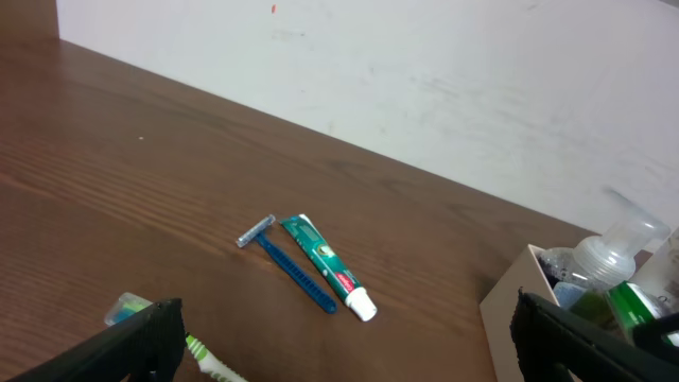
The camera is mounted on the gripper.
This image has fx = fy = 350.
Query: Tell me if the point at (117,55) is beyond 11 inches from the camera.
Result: Yes
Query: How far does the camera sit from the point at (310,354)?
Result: 10.5 inches
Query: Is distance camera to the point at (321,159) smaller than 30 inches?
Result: Yes
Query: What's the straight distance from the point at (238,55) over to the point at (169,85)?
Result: 5.1 inches
